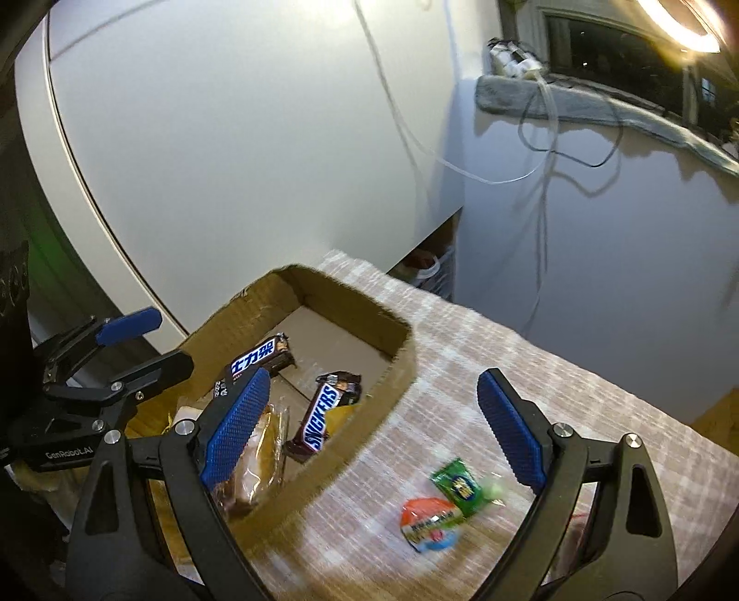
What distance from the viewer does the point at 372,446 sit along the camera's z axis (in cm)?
19.8

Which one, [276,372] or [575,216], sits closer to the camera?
[276,372]

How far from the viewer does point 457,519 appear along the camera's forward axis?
134mm

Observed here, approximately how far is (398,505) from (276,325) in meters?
0.219

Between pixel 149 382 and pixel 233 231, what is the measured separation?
0.218 meters

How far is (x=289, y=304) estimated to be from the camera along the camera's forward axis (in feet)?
0.998

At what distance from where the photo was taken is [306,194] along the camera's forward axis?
0.340 metres

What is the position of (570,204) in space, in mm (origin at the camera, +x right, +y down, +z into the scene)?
(400, -172, 446)

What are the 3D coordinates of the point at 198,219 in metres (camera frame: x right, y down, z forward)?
(-0.180, -0.074, 0.250)

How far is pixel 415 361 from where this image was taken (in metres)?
0.216

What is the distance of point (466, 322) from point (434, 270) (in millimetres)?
433

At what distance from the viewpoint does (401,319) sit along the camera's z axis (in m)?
0.203

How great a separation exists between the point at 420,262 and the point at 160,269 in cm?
58.0

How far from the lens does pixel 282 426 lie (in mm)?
206

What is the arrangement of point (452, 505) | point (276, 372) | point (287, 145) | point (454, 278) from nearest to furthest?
point (452, 505) < point (276, 372) < point (287, 145) < point (454, 278)

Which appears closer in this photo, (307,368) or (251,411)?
(251,411)

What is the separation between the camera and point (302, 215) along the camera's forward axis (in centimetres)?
35.0

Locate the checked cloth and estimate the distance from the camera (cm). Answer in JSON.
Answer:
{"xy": [531, 370], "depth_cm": 21.2}
